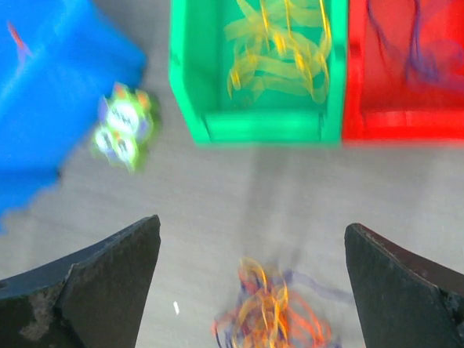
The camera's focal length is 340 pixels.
is the gripper right of the green owl toy?
Yes

Is the blue bin at <9, 110> within 0.09 m of the gripper fingertips along a straight line?
No

Looking at this image, would you say the green bin at <284, 121> sits within 0.2 m of the gripper's fingertips in a direct line?
Yes

